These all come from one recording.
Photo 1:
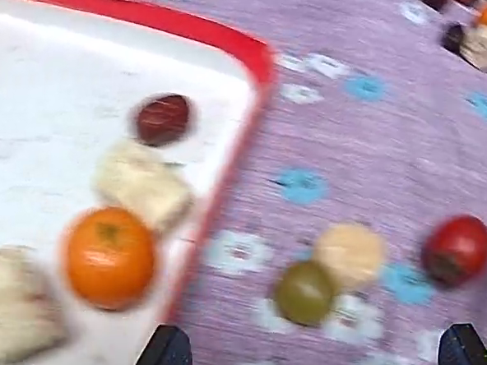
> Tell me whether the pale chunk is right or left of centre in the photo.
right
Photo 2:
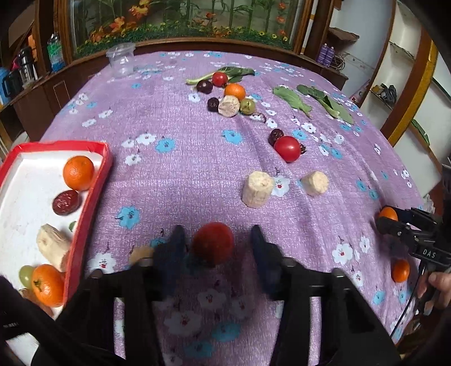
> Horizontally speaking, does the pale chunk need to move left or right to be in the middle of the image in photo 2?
right
